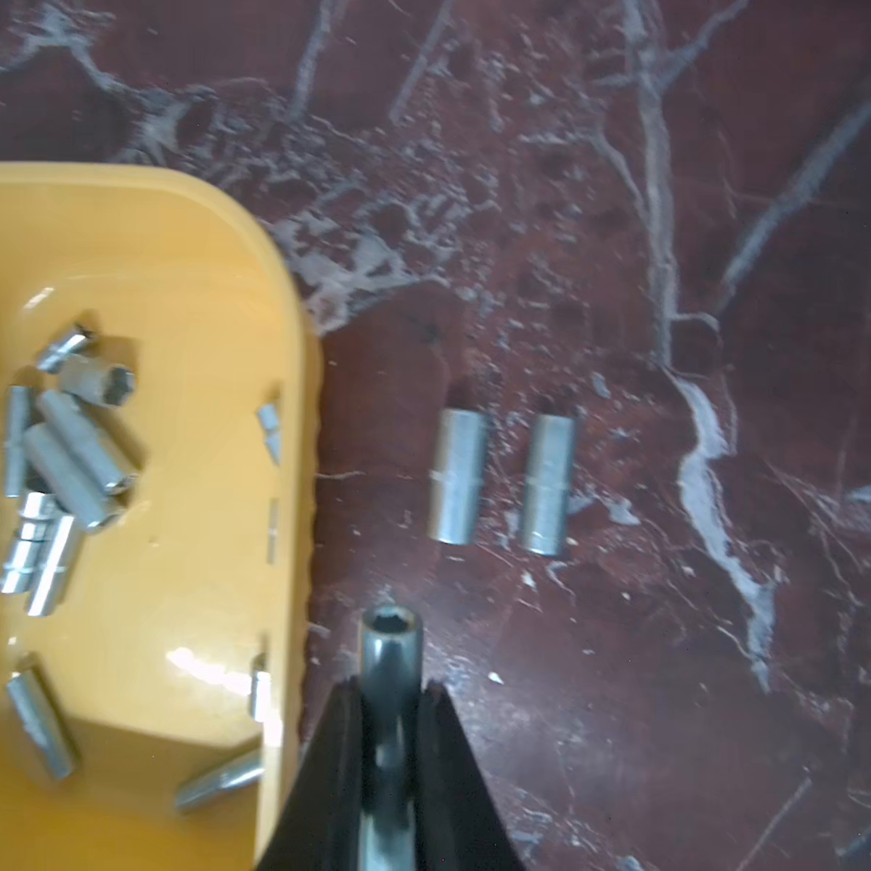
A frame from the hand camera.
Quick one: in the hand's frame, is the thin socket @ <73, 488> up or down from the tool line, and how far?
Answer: Down by 2.2 centimetres.
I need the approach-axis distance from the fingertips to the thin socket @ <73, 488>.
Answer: 10.7 centimetres.
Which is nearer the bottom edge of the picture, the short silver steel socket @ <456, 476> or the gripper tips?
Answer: The gripper tips.
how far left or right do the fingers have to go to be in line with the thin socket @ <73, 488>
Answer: Left by 13.0 centimetres.
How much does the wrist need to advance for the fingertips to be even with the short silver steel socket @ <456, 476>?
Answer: 9.2 centimetres.
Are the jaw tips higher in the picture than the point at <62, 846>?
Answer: Yes.
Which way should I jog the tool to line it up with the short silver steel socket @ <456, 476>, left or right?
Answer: Right.
